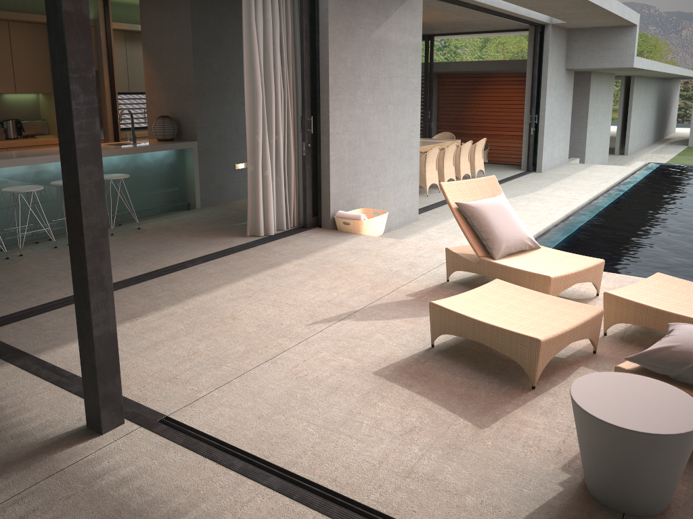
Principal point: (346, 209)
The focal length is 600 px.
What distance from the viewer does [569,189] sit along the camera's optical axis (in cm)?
1136

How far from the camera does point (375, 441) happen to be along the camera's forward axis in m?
2.74

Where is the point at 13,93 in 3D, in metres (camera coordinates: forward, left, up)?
(8.46, 4.72, 1.64)

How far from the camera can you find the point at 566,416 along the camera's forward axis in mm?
2941

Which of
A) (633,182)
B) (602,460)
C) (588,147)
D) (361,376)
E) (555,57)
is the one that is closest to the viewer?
(602,460)

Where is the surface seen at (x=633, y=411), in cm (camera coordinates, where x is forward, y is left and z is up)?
(224, -107, -76)

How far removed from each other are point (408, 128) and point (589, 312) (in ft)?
16.4

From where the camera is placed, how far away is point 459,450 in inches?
105

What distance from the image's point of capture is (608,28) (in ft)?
44.9

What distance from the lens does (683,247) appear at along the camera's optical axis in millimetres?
7208

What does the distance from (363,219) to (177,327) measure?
3064 mm

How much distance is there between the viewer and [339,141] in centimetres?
685

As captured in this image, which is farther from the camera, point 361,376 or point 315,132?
point 315,132

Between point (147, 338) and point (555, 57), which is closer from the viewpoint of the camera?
point (147, 338)

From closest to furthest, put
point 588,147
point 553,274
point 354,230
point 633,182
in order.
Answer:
point 553,274 < point 354,230 < point 633,182 < point 588,147

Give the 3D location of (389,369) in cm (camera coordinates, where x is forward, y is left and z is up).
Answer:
(344, -25, -92)

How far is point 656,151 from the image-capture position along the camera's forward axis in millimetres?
24321

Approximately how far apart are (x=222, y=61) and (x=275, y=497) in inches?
265

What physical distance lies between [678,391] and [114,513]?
2242mm

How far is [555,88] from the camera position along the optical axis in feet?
45.5

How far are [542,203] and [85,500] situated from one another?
885cm

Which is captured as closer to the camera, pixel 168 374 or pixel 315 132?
pixel 168 374

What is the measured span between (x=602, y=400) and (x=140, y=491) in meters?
1.85
